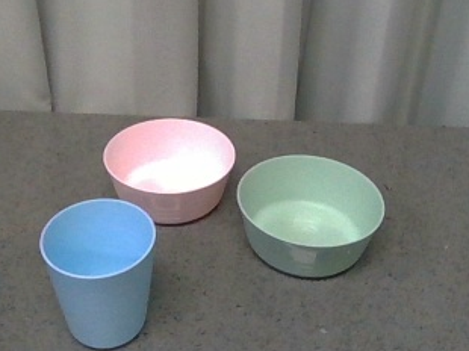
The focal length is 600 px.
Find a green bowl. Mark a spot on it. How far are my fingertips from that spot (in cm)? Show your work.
Where the fingertips would meet: pixel (228, 257), depth ~ 10.0 cm
Green bowl: pixel (312, 212), depth ~ 54.6 cm
Ahead = object depth - fingertip depth = 54.6 - 10.0 = 44.6 cm
Right of the fingertips ~ 11.1 cm
Down from the fingertips ~ 5.9 cm
Distance = sqrt(ahead**2 + right**2 + down**2) = sqrt(44.6**2 + 11.1**2 + 5.9**2) = 46.3 cm
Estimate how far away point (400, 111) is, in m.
0.73
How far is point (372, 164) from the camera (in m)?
0.62
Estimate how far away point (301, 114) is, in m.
0.74
